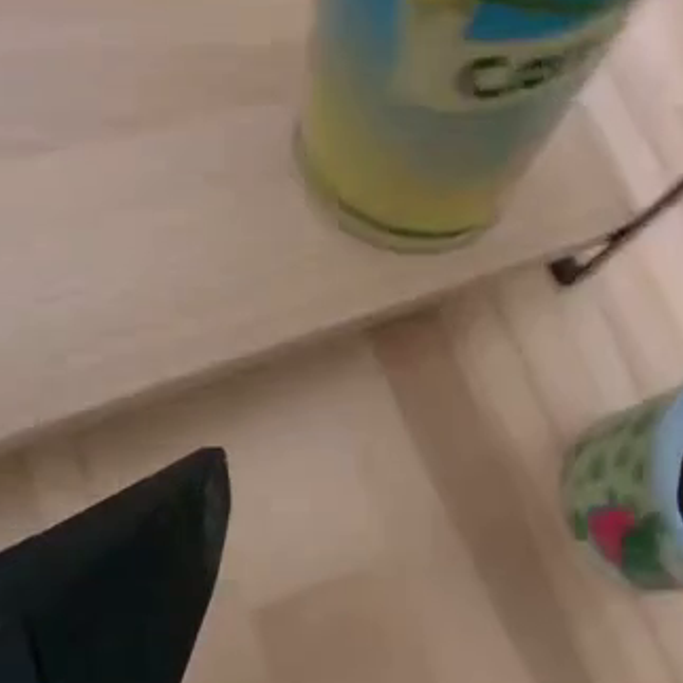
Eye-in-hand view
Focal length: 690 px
Self-check: in my camera frame, up or down to aim at the can near <455, 51>?
Answer: up
Measured only along the gripper's pointing direction, how far away from the fingertips is the can near <455, 51>? Report lengths in m.
Answer: 0.053
